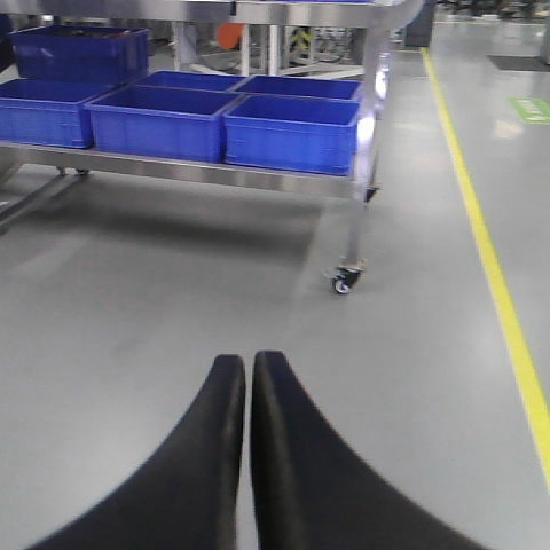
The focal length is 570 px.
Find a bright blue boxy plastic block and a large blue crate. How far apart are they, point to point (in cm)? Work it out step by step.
Bright blue boxy plastic block: pixel (299, 134), depth ≈ 173.2 cm
Large blue crate: pixel (174, 123), depth ≈ 178.4 cm
Offset across the image ≈ 39.1 cm
Depth offset = 178.4 - 173.2 = 5.2 cm
Distance = √(offset across the image² + depth offset²) = √(39.1² + 5.2²) = 39.4 cm
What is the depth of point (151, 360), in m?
1.556
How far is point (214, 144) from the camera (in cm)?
179.7
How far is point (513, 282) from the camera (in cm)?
194.5
